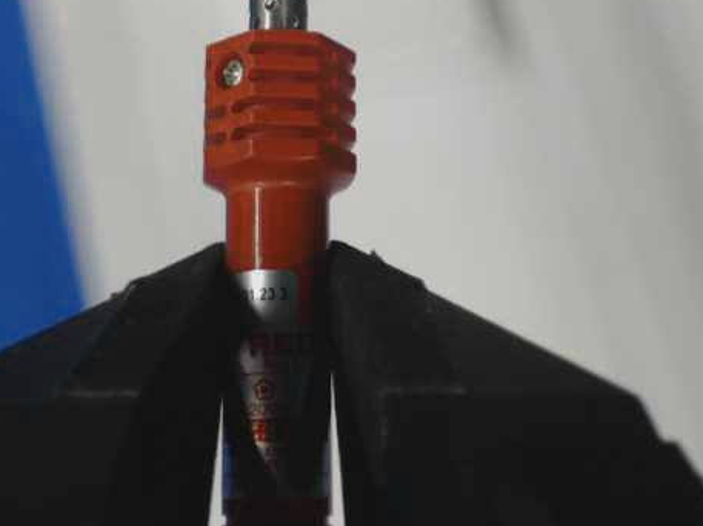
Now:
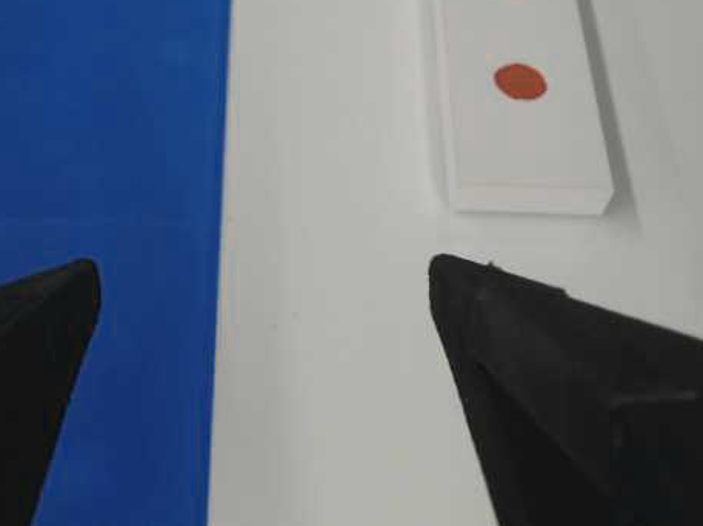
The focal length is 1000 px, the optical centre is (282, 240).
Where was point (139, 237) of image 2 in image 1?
out of view
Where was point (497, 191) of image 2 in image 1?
hidden
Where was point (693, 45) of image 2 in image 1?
out of view
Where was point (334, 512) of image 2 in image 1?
hidden
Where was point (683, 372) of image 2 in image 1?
on the gripper
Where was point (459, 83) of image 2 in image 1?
out of view
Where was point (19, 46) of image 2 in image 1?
out of view
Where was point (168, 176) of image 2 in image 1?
out of view
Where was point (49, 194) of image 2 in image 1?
out of view
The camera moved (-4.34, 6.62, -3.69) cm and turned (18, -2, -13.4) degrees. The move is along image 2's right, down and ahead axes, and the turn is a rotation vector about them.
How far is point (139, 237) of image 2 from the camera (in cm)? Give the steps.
Same point in image 1: out of view, so can't triangulate
Depth: about 36.0 cm
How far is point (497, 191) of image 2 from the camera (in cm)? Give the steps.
Same point in image 1: hidden, so can't triangulate
Depth: about 34.7 cm
